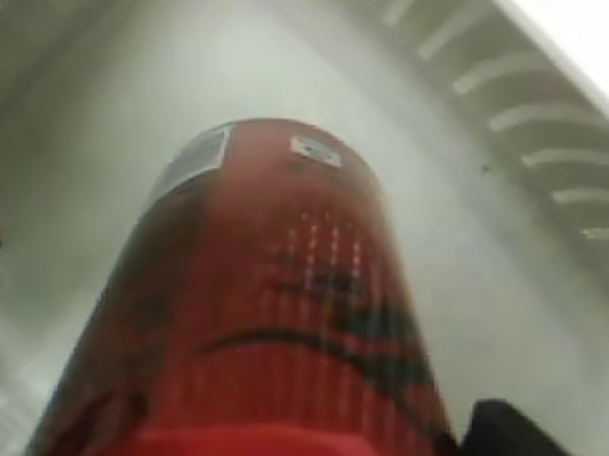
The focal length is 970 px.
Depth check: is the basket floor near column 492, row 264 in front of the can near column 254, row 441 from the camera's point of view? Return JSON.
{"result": false}

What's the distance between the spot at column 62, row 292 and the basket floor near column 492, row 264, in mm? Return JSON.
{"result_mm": 125}

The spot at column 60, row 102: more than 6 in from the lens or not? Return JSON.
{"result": true}

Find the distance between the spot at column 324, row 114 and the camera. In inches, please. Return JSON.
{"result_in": 10.6}

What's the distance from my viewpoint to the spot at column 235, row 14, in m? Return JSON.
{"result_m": 0.265}

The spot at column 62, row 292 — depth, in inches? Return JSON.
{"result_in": 11.1}

